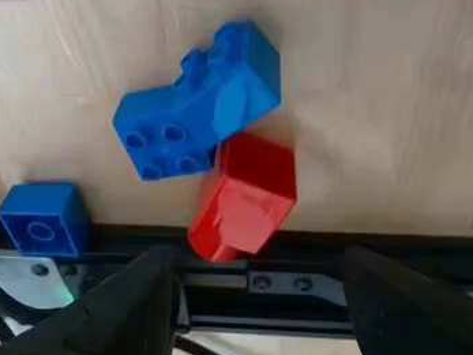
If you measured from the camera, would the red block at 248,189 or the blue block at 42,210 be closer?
the red block
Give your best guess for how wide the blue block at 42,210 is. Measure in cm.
4.1cm
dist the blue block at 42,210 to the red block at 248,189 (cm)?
9.9cm
